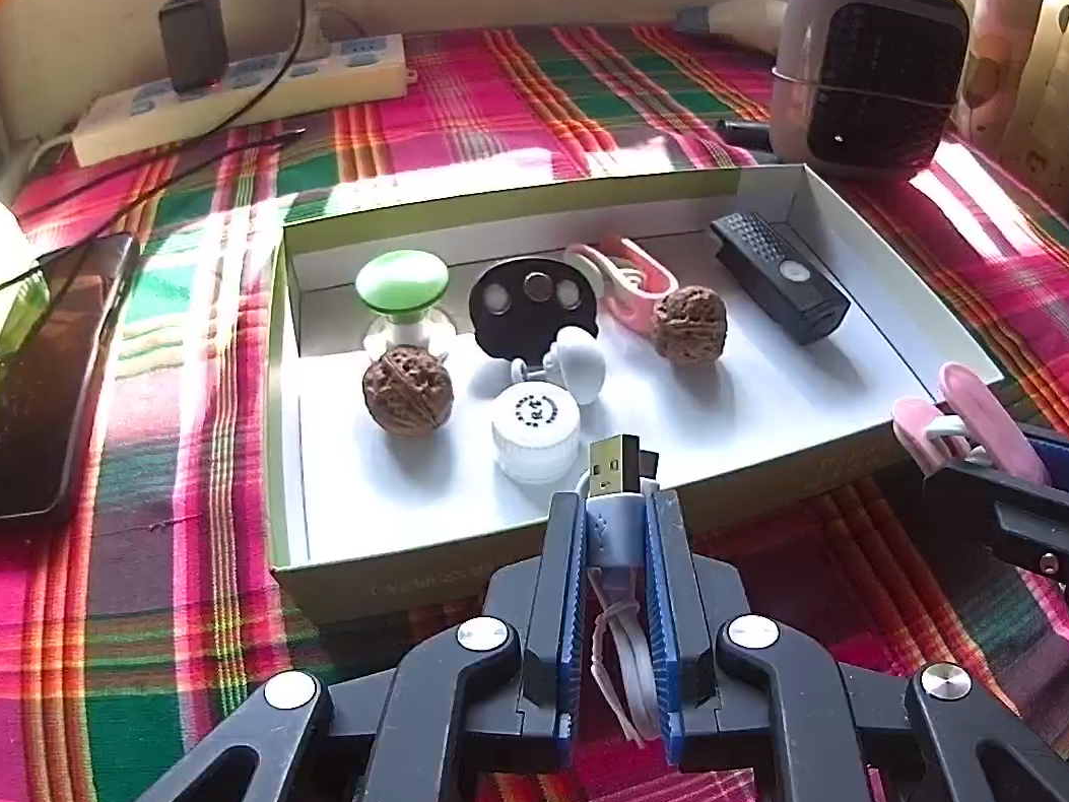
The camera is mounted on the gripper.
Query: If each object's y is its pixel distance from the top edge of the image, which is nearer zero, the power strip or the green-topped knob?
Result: The power strip.
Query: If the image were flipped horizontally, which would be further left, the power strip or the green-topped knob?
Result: The green-topped knob.
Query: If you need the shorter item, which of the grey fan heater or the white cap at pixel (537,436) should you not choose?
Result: The grey fan heater.
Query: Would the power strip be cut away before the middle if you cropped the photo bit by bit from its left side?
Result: Yes.
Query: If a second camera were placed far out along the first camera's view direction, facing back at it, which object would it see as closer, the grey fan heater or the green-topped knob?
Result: The grey fan heater.
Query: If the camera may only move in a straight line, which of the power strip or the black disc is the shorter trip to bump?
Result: The black disc.
